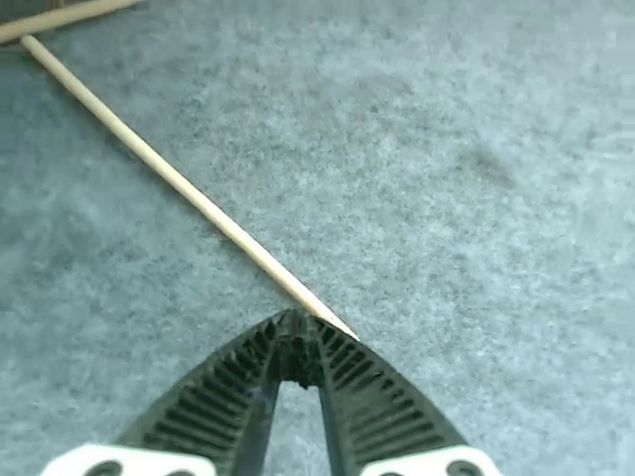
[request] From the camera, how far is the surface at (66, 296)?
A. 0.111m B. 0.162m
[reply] B
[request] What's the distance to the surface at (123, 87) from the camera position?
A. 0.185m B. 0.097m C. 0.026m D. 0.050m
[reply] A
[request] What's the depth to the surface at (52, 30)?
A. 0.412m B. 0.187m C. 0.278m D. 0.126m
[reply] B
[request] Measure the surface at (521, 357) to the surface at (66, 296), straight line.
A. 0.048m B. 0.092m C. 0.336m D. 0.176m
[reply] D
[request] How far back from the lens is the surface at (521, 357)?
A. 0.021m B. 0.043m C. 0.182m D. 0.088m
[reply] C
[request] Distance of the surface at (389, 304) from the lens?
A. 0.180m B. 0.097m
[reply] A
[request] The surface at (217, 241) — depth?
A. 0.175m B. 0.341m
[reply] A
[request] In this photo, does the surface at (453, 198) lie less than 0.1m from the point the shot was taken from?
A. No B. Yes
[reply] A
